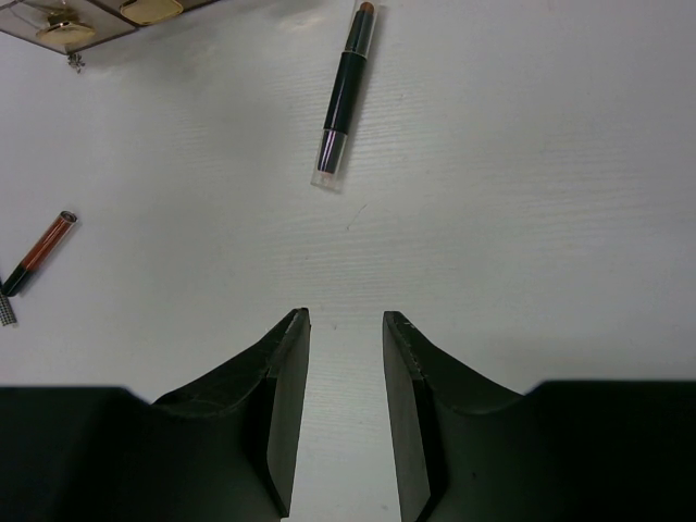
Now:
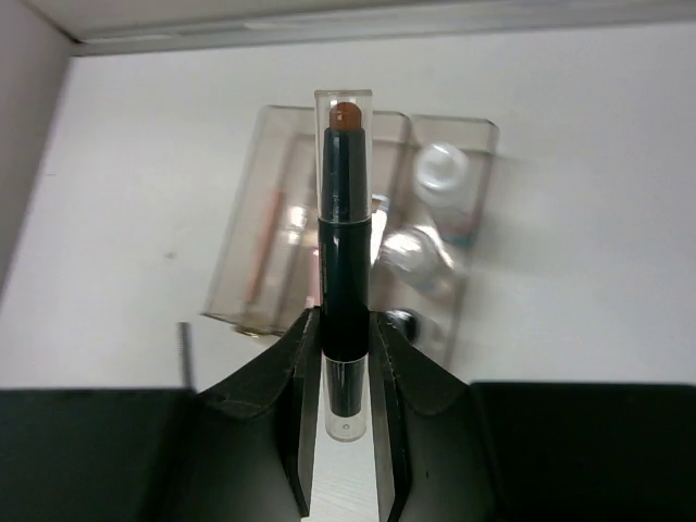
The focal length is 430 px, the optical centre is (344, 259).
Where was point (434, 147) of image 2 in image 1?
out of view
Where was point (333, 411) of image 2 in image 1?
moved
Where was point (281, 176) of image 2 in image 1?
out of view
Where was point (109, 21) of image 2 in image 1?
out of view
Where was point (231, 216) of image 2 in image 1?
out of view
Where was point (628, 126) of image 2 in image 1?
out of view
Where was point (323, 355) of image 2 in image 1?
on the gripper
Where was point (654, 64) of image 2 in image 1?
out of view
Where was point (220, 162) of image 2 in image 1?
out of view
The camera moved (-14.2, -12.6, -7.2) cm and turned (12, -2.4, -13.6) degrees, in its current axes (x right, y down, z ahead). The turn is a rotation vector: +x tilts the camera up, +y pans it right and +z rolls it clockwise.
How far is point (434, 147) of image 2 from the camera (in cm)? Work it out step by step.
Match in image 1: out of view, so can't triangulate
Estimated depth ≈ 28.8 cm
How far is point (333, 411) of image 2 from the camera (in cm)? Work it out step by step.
Match in image 1: it moved, so can't triangulate
Estimated depth ≈ 14.2 cm
